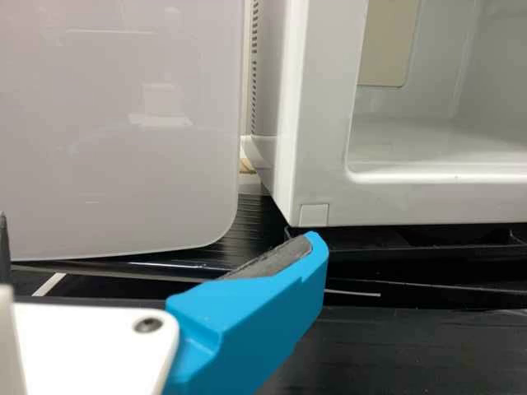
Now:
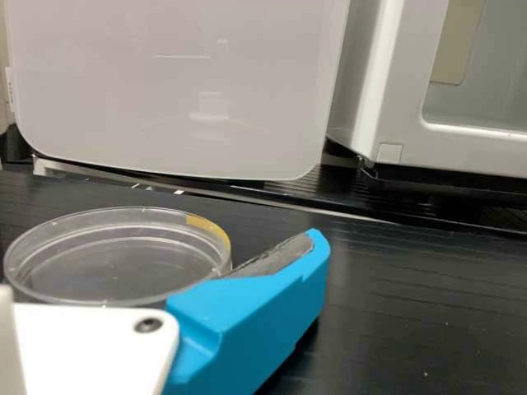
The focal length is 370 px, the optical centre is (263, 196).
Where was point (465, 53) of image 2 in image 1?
[402, 60]
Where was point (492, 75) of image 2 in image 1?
[433, 80]
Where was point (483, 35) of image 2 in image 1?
[420, 38]
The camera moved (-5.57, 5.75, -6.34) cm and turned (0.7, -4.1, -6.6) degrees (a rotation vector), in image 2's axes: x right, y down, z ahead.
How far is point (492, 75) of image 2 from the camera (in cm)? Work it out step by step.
In image 1: (433, 80)
Lens distortion: small
Without the rotation = (433, 80) rotated by (-0.7, 4.1, 6.6) degrees = (478, 103)
Parallax in y = 103 - 75 = 28 px
Pixels from centre = 103 - 196 = -93 px
Depth = (focal length * move down - pixels from centre * move ahead) / parallax = (370 * 5.75 - (-93) * (-6.34)) / 28 = (2127.5 - 589.62) / 28 = 1537.88 / 28 = 54.9 cm
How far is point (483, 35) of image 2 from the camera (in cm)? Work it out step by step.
In image 1: (420, 38)
Lens distortion: small
Without the rotation = (420, 38) rotated by (-0.7, 4.1, 6.6) degrees = (469, 59)
Parallax in y = 59 - 35 = 24 px
Pixels from centre = 59 - 196 = -137 px
Depth = (focal length * move down - pixels from centre * move ahead) / parallax = (370 * 5.75 - (-137) * (-6.34)) / 24 = (2127.5 - 868.58) / 24 = 1258.92 / 24 = 52.5 cm
